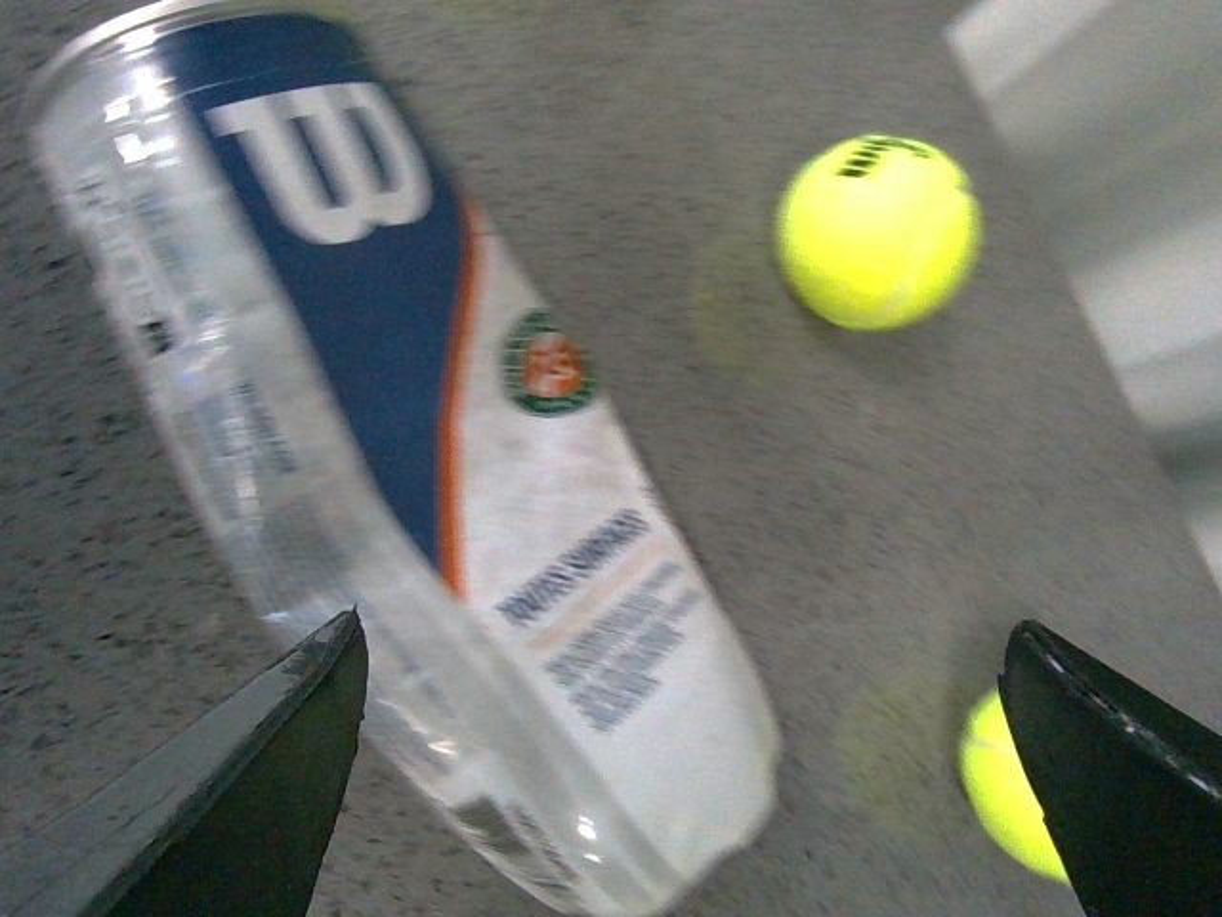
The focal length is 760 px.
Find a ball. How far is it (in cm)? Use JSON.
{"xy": [881, 214], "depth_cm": 25.9}
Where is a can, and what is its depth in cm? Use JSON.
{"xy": [396, 444], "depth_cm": 16.8}
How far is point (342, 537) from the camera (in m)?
0.163
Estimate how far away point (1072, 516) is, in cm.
36.9
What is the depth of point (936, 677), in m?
0.298
